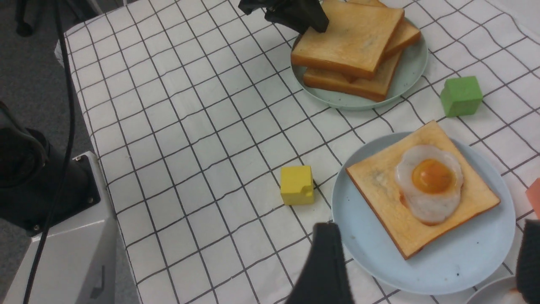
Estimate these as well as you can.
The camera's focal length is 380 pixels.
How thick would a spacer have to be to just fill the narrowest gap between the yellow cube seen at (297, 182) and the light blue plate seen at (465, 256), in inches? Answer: 0.9
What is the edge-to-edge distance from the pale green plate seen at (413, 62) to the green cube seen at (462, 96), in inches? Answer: 1.6
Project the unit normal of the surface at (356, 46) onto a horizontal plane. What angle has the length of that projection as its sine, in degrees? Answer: 5
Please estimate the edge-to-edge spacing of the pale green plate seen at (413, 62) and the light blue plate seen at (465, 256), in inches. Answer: 2.0
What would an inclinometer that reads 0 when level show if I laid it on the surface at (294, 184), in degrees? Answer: 2
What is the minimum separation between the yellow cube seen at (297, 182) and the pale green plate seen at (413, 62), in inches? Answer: 4.1
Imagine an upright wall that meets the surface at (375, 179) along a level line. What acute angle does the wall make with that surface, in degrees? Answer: 80
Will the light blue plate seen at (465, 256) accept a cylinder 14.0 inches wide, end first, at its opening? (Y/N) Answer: N
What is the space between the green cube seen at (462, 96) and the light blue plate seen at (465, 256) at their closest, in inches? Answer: 1.8
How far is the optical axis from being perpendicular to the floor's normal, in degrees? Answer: 57
